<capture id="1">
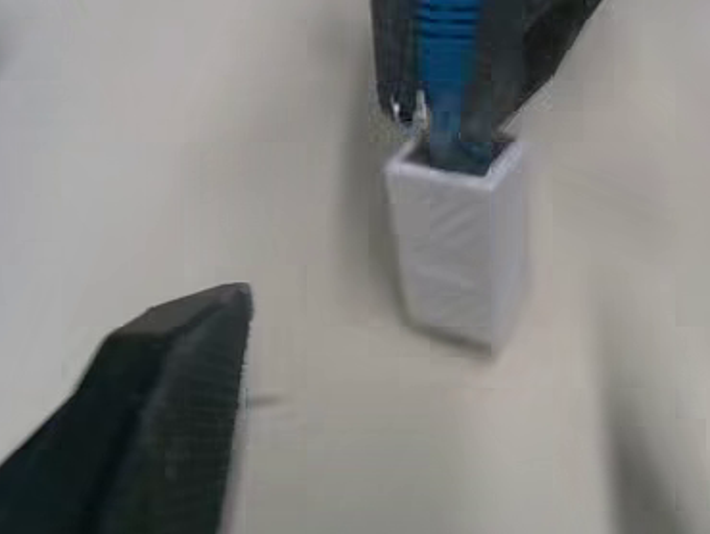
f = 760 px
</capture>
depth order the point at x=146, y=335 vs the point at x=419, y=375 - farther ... point at x=419, y=375
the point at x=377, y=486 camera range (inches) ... 4.8
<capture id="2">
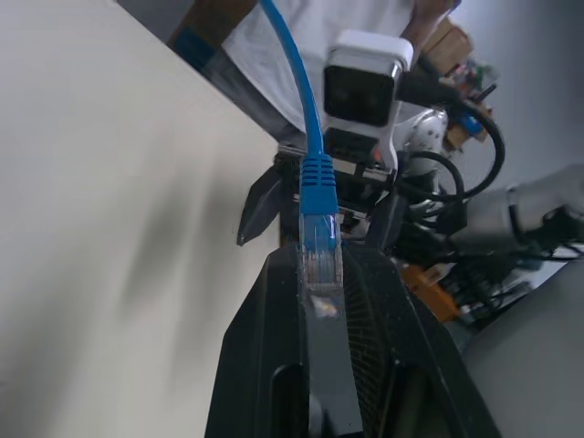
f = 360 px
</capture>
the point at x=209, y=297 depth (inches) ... 11.3
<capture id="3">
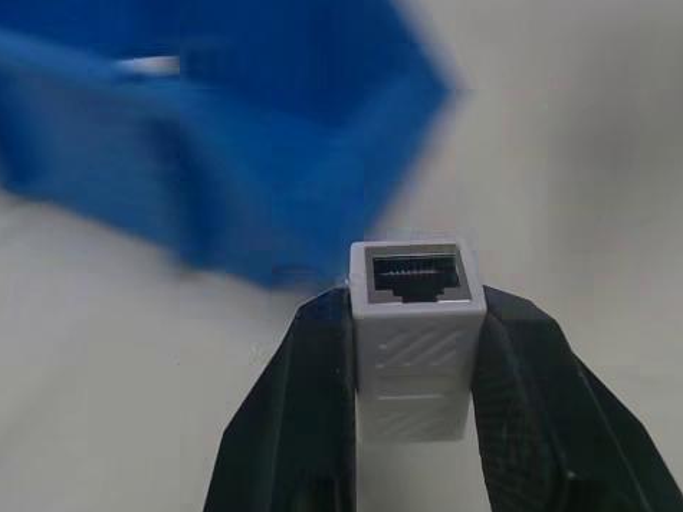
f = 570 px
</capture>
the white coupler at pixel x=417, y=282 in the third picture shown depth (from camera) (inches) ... 3.5
